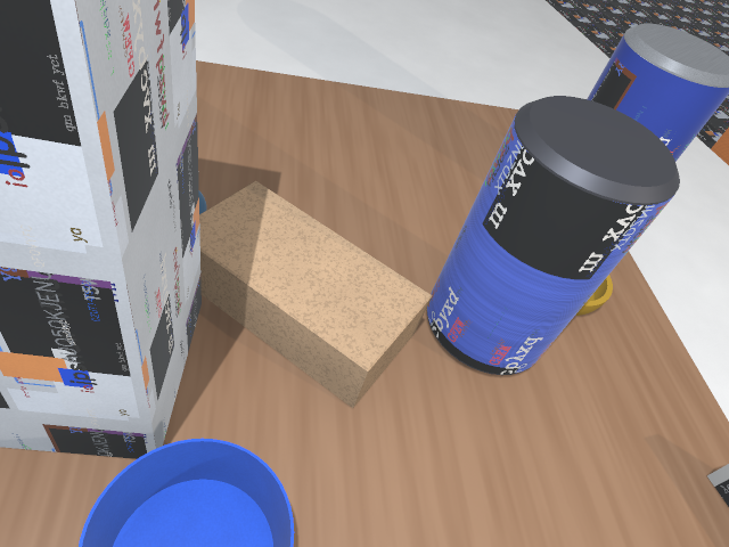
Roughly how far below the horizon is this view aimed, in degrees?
46

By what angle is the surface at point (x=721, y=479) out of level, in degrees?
90

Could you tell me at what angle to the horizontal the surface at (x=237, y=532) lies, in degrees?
0

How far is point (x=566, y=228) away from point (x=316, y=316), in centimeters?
10.7

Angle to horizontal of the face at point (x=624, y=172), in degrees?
0

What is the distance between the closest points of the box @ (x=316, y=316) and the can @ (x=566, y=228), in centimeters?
0.9

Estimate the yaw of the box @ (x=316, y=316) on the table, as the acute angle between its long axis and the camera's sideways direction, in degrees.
35

